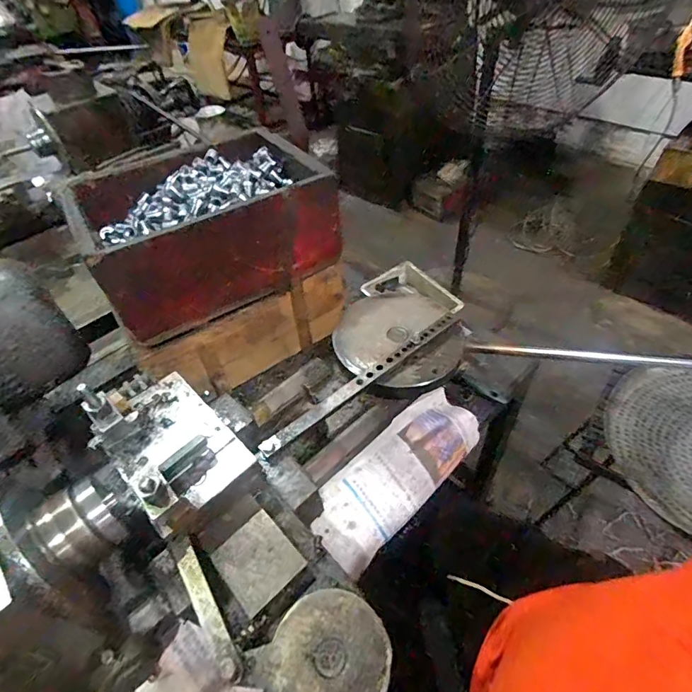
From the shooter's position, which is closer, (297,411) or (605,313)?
(297,411)

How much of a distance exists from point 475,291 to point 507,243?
0.527 m

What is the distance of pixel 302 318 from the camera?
75.9cm

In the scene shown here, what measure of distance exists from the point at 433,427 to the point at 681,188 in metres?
1.528

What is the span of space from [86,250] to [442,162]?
2.245m

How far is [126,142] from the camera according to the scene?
1.143m

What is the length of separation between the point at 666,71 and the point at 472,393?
167.0 centimetres

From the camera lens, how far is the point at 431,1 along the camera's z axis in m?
1.527

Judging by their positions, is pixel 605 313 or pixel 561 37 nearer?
pixel 561 37

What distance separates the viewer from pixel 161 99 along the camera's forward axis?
4.044ft

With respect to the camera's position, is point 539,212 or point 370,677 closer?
point 370,677

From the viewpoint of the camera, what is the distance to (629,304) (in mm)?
1897

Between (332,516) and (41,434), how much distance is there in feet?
1.468

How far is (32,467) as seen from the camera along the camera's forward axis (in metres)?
0.585

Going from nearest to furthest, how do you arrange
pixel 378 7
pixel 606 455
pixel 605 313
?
pixel 606 455, pixel 605 313, pixel 378 7

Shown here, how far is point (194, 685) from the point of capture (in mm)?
482

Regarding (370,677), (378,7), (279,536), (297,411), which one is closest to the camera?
(370,677)

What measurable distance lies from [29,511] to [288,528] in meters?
0.367

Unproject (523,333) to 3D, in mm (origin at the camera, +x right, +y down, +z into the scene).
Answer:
(769, -54, 1866)

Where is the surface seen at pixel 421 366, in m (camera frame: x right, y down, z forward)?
(0.105, 0.029, 0.597)

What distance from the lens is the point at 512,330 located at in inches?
73.94

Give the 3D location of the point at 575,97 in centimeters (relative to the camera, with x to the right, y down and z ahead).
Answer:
(92.5, -100.2, 173.5)

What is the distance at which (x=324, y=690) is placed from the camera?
0.344 meters
